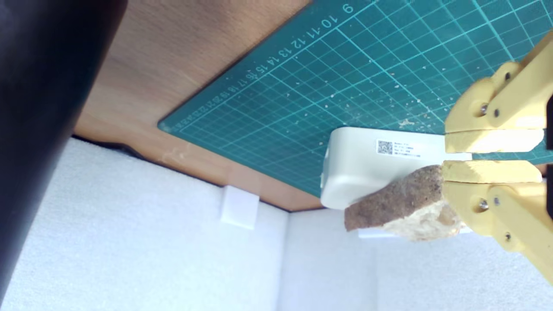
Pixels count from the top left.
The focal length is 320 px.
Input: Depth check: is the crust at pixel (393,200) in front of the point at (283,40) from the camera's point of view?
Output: No.
